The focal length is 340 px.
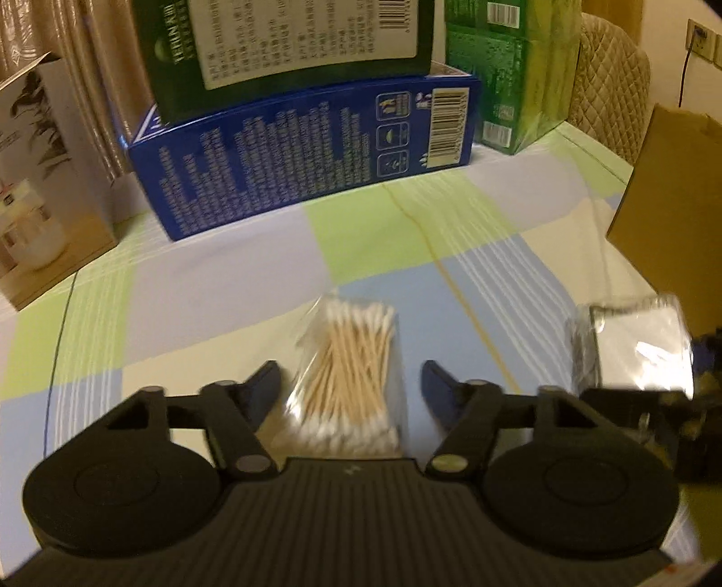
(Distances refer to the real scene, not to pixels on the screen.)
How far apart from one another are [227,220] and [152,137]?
0.091 meters

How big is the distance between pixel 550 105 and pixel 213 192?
0.404m

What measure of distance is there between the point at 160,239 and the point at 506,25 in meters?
0.367

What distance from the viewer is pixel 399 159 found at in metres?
0.268

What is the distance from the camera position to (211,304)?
0.202 m

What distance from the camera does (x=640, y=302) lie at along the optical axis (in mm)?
181

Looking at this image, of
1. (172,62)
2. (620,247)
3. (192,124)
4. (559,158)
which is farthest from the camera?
(559,158)

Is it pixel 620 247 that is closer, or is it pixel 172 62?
pixel 172 62

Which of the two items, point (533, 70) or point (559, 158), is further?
point (559, 158)

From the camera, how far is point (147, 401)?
7.8 centimetres

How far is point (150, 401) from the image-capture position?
78 mm

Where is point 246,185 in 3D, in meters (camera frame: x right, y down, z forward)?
(-0.079, -0.075, 0.236)

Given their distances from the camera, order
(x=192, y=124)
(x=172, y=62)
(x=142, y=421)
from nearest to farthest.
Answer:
1. (x=142, y=421)
2. (x=172, y=62)
3. (x=192, y=124)

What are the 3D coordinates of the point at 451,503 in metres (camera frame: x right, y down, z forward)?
(0.018, 0.038, 0.049)

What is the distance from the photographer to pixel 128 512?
0.126 feet

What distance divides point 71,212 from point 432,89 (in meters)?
0.309

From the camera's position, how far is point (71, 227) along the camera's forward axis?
20.6 centimetres

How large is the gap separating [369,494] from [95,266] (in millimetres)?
295

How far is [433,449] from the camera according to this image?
0.458 ft

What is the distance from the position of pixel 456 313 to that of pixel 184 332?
16.5 cm

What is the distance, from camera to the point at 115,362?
0.568ft

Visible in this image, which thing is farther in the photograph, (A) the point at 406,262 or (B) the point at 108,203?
(B) the point at 108,203

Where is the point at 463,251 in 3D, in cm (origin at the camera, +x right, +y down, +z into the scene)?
(7.6, -2.4, 22.3)
